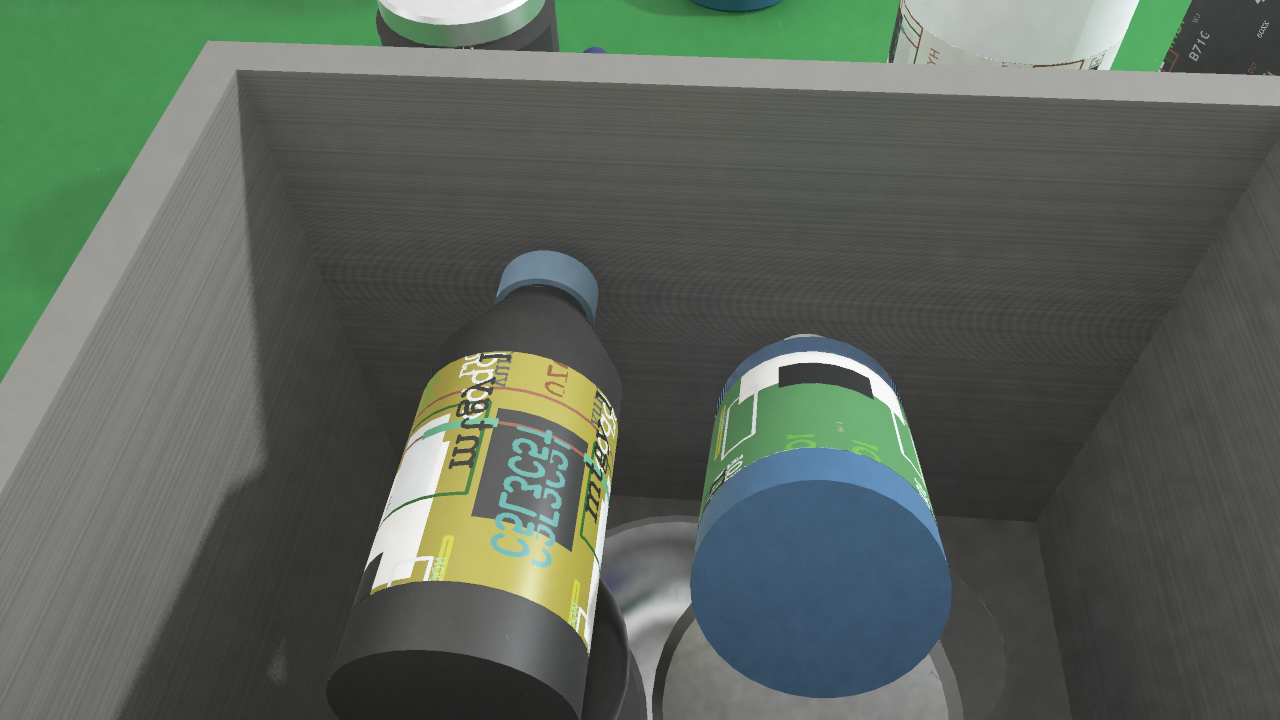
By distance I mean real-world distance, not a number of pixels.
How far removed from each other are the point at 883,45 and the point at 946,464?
0.351 metres

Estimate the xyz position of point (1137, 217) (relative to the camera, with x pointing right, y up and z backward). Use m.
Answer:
(0.142, 0.041, -0.275)

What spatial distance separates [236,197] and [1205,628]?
29.6 centimetres

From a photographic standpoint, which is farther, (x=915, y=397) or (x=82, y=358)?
(x=915, y=397)

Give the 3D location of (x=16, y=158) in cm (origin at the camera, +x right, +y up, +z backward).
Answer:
(-37.3, 12.1, -57.8)

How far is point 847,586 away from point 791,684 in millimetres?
29

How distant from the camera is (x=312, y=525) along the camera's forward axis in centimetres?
32.9

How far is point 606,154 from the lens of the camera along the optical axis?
27.3 cm

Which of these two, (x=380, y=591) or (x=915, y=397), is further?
(x=915, y=397)

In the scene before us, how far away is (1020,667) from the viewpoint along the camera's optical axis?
375 millimetres

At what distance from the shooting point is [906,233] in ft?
0.942

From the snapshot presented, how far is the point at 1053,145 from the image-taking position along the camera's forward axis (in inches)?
10.14

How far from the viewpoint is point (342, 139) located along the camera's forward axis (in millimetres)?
277

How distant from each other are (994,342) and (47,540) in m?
0.274

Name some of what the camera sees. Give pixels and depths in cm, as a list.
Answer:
- bottle (493, 518): 20.2 cm

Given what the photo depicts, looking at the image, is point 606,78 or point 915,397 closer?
point 606,78

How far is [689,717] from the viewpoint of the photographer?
269 millimetres

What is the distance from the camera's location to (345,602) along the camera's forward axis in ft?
1.194
